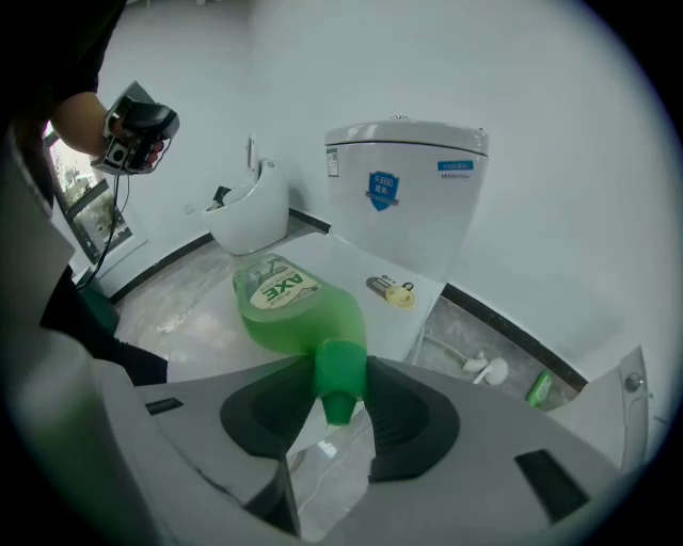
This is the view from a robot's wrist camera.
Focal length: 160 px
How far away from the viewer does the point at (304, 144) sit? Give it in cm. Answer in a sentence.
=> Along the camera's viewing axis, the point at (304, 144) is 114.7 centimeters out.
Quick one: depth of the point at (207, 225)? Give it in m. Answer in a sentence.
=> The depth of the point at (207, 225) is 1.340 meters.
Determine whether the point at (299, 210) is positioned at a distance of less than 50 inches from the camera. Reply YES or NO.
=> NO.
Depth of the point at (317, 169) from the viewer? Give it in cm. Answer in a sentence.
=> From where the picture was taken, the point at (317, 169) is about 122.1 centimeters away.
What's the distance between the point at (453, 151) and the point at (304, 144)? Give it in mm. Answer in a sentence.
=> In the real scene, the point at (453, 151) and the point at (304, 144) are separated by 1338 millimeters, point to point.
